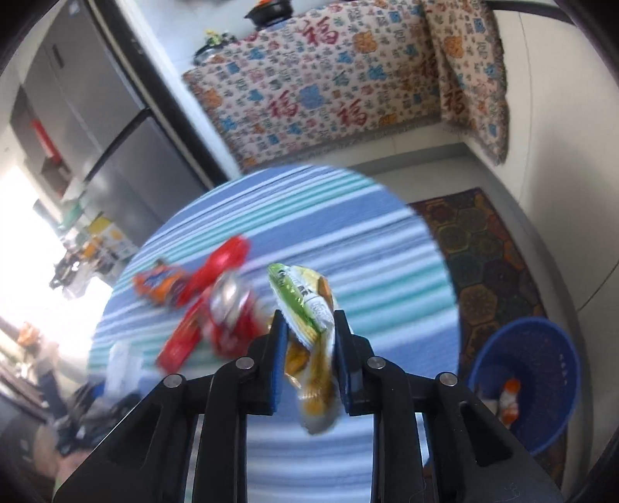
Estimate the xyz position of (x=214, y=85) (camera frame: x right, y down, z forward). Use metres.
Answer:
(-0.347, -0.654, 0.687)

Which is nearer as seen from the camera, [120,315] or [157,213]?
[120,315]

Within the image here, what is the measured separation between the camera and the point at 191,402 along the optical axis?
0.207ft

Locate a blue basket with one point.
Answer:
(542, 348)

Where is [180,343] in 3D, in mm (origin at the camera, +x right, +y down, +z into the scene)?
(-137, 94, 224)

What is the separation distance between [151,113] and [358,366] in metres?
1.117

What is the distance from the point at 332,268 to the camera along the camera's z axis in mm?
247

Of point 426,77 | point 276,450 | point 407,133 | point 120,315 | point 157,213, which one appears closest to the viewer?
point 276,450

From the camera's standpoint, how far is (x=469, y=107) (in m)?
0.561

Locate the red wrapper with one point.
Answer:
(217, 267)

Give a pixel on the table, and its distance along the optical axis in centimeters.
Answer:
(387, 271), 22.2 centimeters

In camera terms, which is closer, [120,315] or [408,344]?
[408,344]

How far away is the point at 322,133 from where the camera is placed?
85.5 cm

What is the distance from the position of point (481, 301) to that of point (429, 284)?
517 mm

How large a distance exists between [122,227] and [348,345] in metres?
1.731

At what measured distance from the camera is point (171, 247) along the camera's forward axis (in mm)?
423

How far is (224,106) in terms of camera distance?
76.4 centimetres

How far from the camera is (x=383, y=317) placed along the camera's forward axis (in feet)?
0.639

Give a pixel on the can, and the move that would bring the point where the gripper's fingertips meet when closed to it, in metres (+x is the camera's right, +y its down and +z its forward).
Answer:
(228, 310), offset (-0.066, 0.008, 0.062)

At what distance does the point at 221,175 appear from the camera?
961 millimetres

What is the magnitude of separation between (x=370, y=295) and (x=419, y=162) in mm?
973
